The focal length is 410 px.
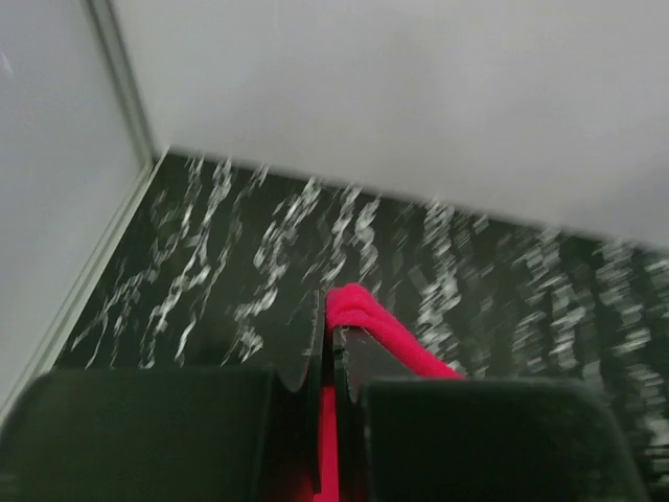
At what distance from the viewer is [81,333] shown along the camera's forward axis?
1.791 feet

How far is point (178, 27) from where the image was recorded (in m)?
0.55

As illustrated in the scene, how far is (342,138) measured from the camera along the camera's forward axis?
2.208 feet

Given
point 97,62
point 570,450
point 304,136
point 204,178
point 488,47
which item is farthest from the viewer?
point 204,178

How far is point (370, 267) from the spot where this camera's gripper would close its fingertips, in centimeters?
53.1

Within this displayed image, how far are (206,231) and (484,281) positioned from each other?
47.5cm

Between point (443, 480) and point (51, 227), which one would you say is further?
point (51, 227)

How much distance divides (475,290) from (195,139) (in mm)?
549

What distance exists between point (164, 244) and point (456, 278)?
0.48 metres

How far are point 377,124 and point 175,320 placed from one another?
0.42 metres

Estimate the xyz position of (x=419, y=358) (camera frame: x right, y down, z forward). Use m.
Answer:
(0.019, 0.023, 0.090)

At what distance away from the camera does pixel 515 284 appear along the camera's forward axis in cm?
70.2

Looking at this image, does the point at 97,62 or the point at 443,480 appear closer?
the point at 443,480

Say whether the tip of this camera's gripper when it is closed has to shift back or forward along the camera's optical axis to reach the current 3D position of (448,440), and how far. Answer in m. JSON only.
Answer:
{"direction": "back", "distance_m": 0.111}

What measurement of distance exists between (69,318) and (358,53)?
53.5cm

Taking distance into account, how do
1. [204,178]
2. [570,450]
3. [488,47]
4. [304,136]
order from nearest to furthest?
1. [570,450]
2. [488,47]
3. [304,136]
4. [204,178]

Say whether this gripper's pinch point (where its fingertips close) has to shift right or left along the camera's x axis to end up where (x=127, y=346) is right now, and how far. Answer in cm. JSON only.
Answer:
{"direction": "left", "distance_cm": 28.0}

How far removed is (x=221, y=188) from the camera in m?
0.72

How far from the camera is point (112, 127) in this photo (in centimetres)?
63.1

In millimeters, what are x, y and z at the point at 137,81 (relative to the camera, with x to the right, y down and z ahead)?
(-310, -271, 630)

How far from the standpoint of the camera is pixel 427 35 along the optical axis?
516 mm

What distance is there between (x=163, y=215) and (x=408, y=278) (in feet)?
1.37

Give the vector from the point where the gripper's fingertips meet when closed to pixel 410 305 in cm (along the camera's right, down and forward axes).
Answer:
(11.9, 6.2, 49.7)

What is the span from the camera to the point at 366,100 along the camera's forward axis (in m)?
0.61

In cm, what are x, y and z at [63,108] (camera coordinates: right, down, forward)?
(-34.8, -18.7, 51.4)

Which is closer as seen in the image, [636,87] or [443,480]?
[443,480]

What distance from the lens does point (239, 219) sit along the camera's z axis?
692 mm
